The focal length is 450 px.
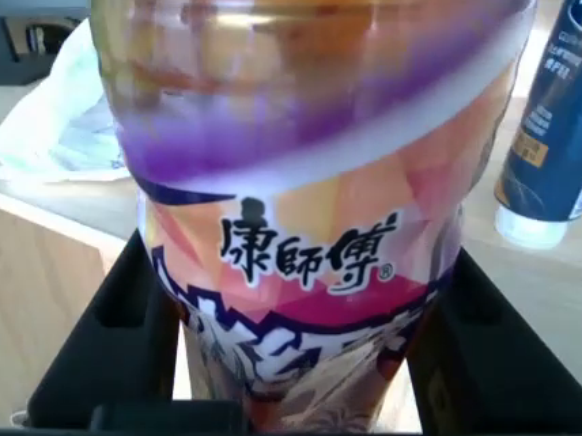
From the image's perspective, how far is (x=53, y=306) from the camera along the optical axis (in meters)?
1.211

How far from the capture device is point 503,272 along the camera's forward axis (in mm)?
325

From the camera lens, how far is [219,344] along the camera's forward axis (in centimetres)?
8.3

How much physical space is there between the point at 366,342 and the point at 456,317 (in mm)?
18

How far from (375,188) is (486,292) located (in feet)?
0.144

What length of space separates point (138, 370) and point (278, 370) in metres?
0.025

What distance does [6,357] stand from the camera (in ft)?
3.728

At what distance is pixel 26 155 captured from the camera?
1.463ft

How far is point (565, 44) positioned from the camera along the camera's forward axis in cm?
28.8

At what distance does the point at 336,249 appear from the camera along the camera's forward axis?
0.227 ft

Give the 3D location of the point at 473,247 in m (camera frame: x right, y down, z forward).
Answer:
(0.133, 0.022, 0.344)

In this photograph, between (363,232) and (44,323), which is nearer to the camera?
(363,232)

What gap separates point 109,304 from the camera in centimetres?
8.4

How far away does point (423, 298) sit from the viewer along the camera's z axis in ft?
0.275

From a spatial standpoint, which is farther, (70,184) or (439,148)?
(70,184)

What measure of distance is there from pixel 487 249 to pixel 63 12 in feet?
2.590

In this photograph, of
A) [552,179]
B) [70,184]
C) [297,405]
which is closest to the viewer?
[297,405]

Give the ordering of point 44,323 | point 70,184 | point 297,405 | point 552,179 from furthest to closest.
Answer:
point 44,323, point 70,184, point 552,179, point 297,405

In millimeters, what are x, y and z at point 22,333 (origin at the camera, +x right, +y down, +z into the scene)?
(-718, 310, 1152)

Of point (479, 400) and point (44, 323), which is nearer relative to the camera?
point (479, 400)

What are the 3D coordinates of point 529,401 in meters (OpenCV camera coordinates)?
(0.036, 0.028, 0.073)

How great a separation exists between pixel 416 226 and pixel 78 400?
5.9 centimetres

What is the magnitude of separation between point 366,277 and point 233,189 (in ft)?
0.087
